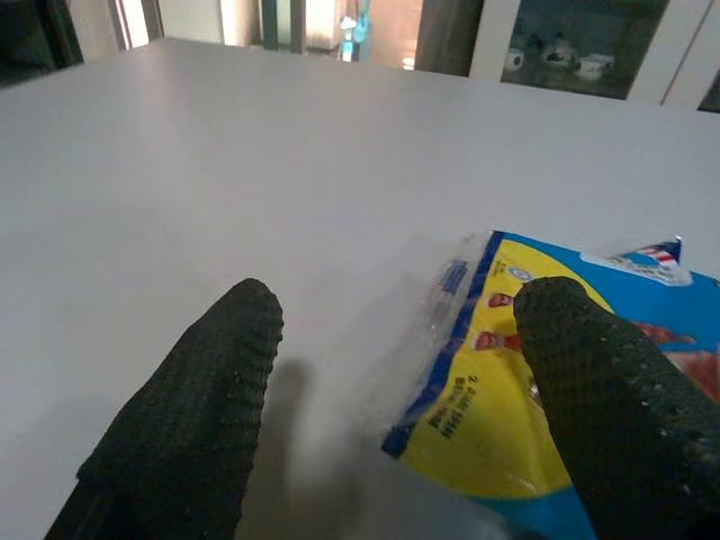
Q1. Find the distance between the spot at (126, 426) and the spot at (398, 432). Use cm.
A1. 7.1

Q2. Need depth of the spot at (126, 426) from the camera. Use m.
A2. 0.061

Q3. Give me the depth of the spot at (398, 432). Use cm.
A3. 11.5

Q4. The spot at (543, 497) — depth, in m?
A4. 0.100

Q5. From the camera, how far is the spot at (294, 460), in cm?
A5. 13.9

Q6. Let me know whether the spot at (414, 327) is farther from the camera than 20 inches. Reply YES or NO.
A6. NO

